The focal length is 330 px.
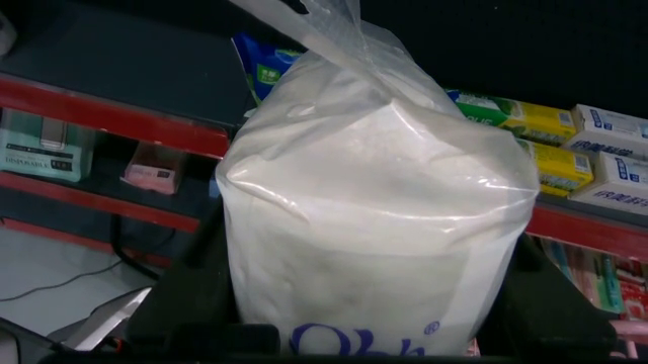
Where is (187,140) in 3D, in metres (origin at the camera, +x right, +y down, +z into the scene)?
(-0.161, -0.052, 0.413)

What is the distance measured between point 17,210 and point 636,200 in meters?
1.674

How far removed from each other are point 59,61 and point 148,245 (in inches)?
34.40

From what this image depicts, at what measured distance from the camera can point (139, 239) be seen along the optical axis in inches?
46.11

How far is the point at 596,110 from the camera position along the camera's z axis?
1.280ft

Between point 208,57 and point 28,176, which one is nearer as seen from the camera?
point 208,57

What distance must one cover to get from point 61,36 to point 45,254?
1.149m

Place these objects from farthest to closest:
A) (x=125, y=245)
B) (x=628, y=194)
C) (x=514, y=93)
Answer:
(x=125, y=245) > (x=514, y=93) > (x=628, y=194)

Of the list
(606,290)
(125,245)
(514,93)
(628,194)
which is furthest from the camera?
(125,245)

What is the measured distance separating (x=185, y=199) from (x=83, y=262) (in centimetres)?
75.8

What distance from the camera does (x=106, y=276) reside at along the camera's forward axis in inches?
48.09

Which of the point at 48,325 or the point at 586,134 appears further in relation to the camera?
the point at 48,325

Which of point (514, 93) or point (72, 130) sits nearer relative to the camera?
point (514, 93)

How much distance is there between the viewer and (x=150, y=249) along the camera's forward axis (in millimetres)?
1165

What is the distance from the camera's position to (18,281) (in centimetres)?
120.8

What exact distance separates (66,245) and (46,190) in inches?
22.27

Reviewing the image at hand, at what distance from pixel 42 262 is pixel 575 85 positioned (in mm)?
1645

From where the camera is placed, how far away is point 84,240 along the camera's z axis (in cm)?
121.5

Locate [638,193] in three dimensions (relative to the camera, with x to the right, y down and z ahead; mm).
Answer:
(345, 12, 356)

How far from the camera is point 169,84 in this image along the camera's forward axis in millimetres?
422

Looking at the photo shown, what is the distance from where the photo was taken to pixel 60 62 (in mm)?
423

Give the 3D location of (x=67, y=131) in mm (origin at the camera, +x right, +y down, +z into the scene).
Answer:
(-571, -114, 761)

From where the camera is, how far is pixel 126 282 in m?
1.212
